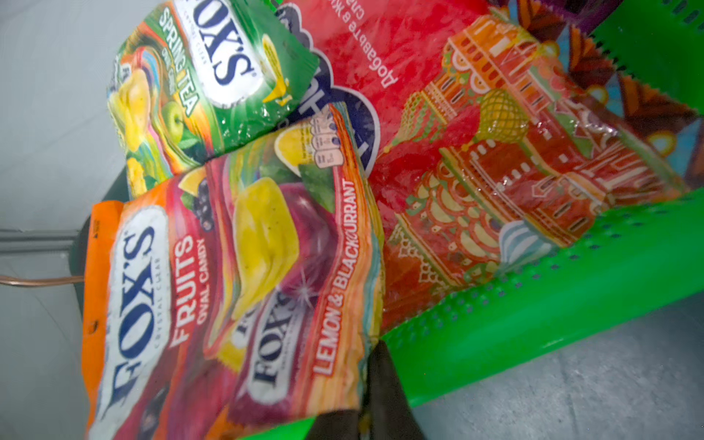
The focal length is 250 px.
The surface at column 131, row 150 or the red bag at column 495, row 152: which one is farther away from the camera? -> the surface at column 131, row 150
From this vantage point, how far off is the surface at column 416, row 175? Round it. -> about 12 cm
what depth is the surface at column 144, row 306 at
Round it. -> about 11 cm
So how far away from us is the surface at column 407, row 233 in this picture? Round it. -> about 12 cm
